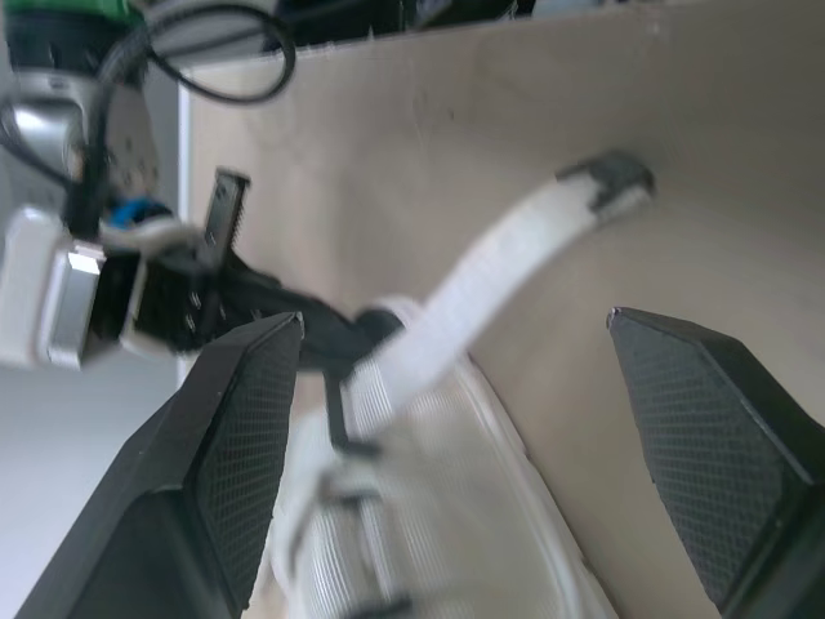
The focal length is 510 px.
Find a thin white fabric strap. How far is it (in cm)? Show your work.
Position in the image: (551, 218)
Endpoints: (347, 421), (592, 178)
Span in pixels = √((592 − 347)² + (421 − 178)²) = 345 px
Actual span ≈ 10.6 cm
Depth = focal length × actual span / span in pixels = 510 × 10.6 / 345 = 15.7 cm
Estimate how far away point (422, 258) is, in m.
0.229
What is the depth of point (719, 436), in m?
0.069
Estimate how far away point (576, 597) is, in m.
0.146
